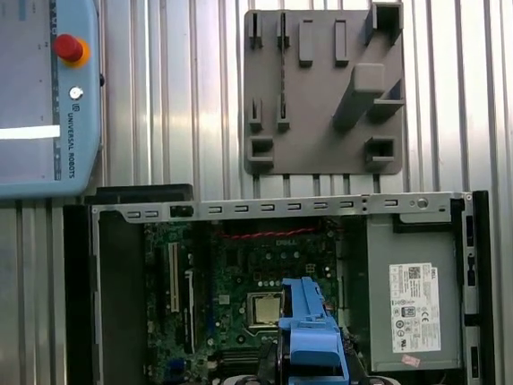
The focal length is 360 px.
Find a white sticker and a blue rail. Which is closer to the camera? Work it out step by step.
White sticker: pixel (413, 303), depth ≈ 31.0 cm
Blue rail: pixel (310, 340), depth ≈ 13.5 cm
Depths: 13.5 < 31.0
Answer: blue rail
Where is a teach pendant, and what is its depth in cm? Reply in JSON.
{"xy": [46, 89], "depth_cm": 43.2}
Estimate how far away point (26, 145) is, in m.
0.43
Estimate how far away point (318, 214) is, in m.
0.30
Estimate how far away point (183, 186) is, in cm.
32.8
